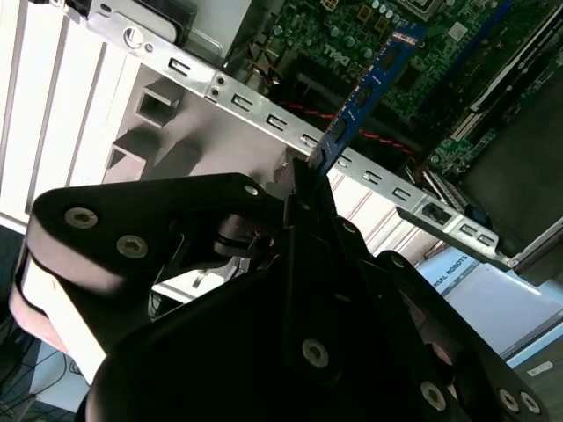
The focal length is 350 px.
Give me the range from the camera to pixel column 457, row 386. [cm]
roughly 9.3 cm
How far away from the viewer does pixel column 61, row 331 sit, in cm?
roughly 7.6 cm
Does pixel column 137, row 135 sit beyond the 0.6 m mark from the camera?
no
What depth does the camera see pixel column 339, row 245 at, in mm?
roughly 116 mm
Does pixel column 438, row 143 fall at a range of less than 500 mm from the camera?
yes
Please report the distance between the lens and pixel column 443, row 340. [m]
roughly 0.100 m
